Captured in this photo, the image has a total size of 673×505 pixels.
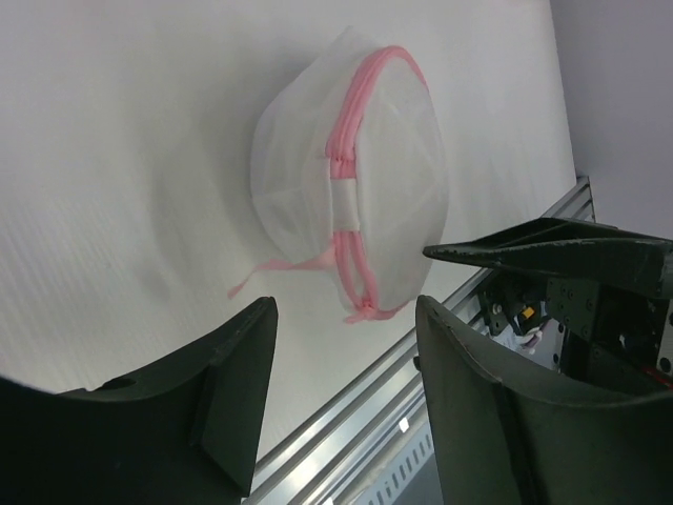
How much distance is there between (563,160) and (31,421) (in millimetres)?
743

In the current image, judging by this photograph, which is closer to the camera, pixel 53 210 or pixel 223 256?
pixel 53 210

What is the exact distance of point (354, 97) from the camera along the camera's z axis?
0.186 meters

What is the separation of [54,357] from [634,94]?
2.562 ft

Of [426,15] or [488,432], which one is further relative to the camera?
[426,15]

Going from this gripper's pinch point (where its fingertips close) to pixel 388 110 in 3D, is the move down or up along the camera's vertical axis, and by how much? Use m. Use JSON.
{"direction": "up", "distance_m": 0.089}

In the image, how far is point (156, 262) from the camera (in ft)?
0.786

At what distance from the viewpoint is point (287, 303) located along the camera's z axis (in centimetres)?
30.3

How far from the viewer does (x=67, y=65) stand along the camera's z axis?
0.683ft

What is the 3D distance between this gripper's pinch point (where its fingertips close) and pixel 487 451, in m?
0.083

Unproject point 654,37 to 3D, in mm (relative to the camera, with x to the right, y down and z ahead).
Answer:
(448, -309, 583)

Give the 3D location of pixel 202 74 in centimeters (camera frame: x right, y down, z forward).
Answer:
(-8.7, -11.2, 25.6)

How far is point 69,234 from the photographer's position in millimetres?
210

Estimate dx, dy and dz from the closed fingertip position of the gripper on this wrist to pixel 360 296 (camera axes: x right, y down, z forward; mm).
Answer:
(8, 3, 58)

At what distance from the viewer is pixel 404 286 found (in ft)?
0.746

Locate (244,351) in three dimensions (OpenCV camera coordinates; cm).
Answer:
(-2.4, 2.4, 10.2)

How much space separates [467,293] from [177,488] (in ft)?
1.415

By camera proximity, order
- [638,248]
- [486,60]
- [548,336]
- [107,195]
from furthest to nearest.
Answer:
1. [548,336]
2. [486,60]
3. [107,195]
4. [638,248]

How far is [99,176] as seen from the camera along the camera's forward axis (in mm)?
219

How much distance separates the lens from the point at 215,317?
0.265 meters

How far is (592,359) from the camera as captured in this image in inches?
8.06

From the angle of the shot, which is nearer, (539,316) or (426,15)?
(426,15)

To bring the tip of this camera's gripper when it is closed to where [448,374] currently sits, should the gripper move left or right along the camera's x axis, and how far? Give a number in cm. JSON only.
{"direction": "right", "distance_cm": 2.5}

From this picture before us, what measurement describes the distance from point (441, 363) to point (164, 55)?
0.236 meters

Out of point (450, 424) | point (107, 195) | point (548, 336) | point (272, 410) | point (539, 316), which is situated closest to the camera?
point (450, 424)

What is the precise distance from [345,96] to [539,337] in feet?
1.688

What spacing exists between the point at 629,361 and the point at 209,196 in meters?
0.243
